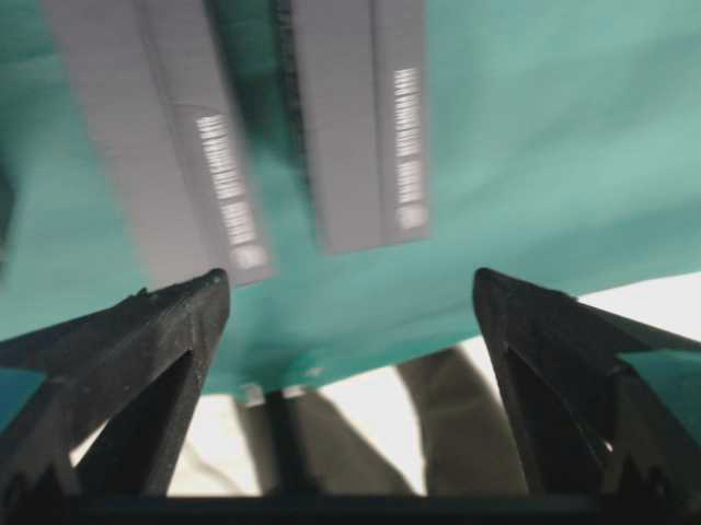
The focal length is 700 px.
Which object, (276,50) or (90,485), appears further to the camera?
(276,50)

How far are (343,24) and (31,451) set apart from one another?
21.2cm

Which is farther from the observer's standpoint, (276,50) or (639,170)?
(639,170)

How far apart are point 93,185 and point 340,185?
14.5 cm

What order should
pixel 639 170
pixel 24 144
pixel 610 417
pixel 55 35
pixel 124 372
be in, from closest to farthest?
pixel 610 417 < pixel 124 372 < pixel 55 35 < pixel 24 144 < pixel 639 170

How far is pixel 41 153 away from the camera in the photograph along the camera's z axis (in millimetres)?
351

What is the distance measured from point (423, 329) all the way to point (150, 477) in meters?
0.359

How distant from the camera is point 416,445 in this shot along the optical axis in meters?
0.534

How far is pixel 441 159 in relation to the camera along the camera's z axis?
41.0 cm

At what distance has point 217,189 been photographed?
0.288 metres

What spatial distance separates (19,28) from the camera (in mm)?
319

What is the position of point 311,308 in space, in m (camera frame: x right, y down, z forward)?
(-0.018, 0.033, 0.443)

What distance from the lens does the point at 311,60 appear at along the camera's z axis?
27.0 cm

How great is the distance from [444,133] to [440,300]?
119 millimetres

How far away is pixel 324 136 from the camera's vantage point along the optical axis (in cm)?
28.8

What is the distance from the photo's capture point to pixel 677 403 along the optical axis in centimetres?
8.9

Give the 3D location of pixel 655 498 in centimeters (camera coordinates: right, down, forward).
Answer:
(3.9, 3.0, 8.6)

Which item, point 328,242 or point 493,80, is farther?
point 493,80

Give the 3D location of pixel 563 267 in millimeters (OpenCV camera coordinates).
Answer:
(154, 7, 479)

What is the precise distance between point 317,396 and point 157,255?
0.212m

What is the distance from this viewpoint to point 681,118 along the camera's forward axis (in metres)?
0.436

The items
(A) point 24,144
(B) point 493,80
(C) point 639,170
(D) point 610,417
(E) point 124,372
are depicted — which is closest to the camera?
(D) point 610,417

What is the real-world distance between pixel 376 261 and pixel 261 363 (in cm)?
10.1
